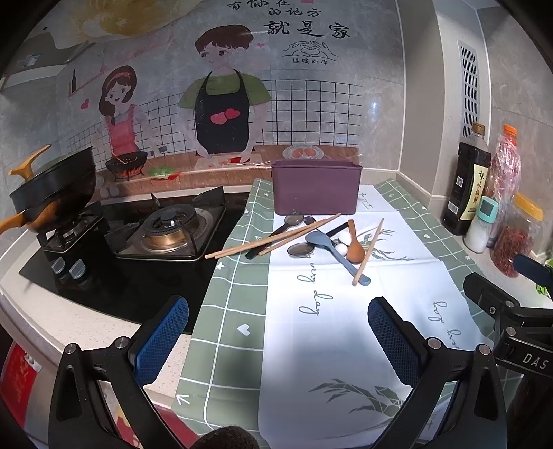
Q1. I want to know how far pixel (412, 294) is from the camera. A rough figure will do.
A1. That's 0.25 metres.

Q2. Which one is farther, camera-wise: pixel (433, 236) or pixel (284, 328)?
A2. Pixel (433, 236) lies farther out.

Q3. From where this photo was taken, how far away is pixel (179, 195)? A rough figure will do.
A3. I'd estimate 0.59 metres.

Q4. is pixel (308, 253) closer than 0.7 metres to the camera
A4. yes

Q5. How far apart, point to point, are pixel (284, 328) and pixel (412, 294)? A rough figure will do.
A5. 0.19 metres or so.

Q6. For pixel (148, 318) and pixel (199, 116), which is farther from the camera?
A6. That would be pixel (199, 116).

